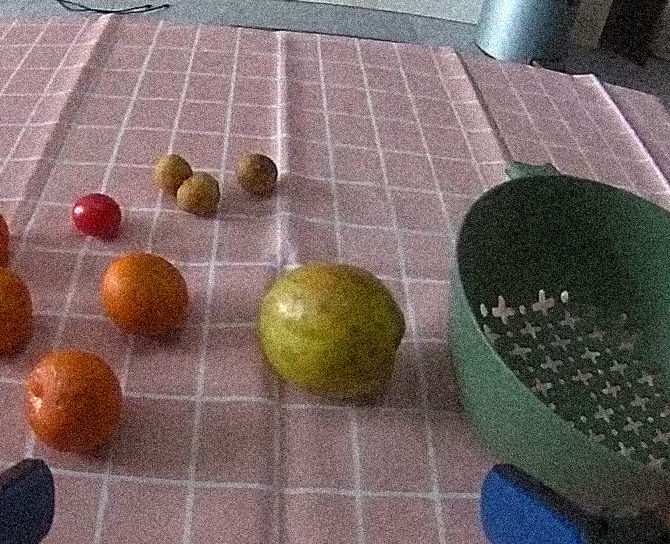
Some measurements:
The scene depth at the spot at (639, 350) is 39 cm.
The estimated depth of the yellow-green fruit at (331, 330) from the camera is 30 cm.
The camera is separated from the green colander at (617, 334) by 40 cm.
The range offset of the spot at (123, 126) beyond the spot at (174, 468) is 19 cm.
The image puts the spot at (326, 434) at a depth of 32 cm.
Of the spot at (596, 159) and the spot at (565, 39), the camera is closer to the spot at (596, 159).
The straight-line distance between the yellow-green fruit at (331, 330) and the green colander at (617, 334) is 21 cm.
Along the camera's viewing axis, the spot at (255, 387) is 33 cm out.
